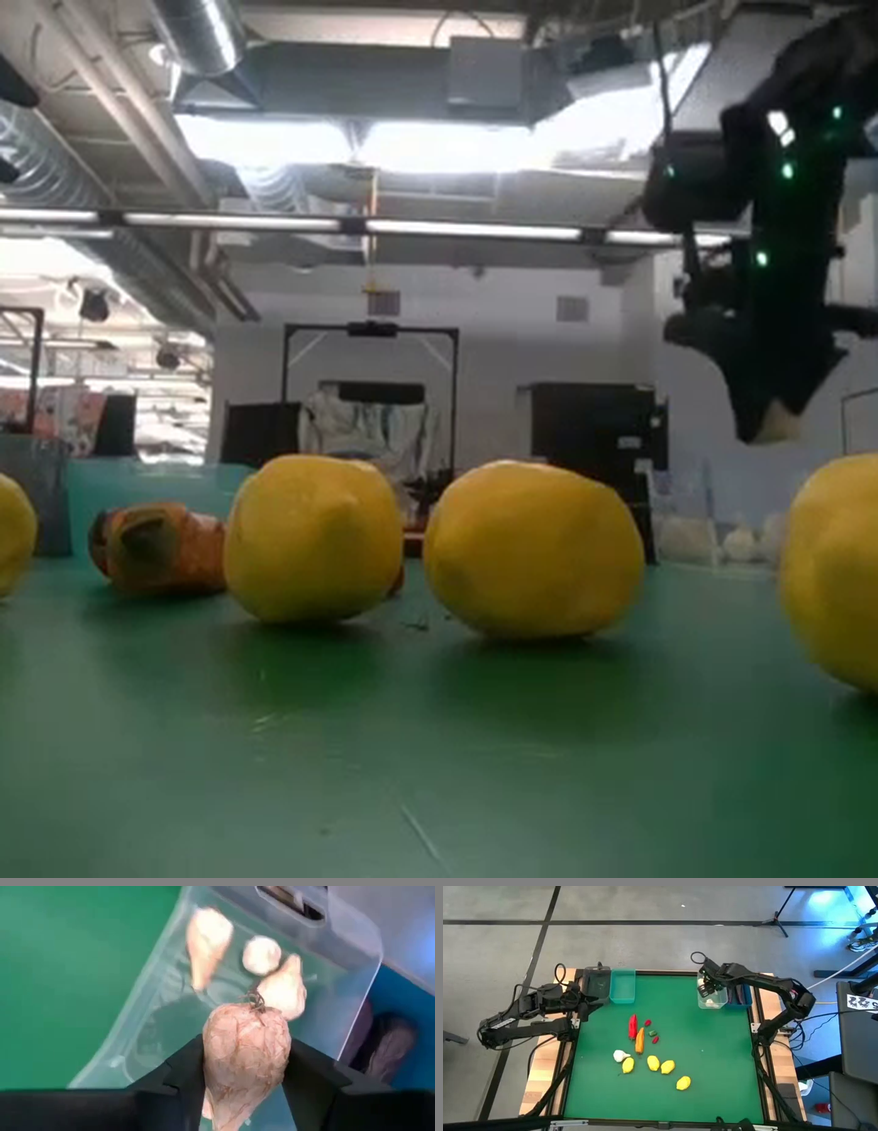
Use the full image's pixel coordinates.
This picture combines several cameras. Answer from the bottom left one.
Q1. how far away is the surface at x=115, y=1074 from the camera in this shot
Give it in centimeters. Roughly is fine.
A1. 20

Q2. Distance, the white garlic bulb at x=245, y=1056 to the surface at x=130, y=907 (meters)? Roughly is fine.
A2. 0.19

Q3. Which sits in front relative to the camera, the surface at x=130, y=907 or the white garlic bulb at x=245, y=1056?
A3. white garlic bulb at x=245, y=1056

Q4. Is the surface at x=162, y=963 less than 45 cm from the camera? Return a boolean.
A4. true

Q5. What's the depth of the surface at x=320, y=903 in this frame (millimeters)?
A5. 153

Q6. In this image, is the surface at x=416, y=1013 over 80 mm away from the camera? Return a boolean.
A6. true

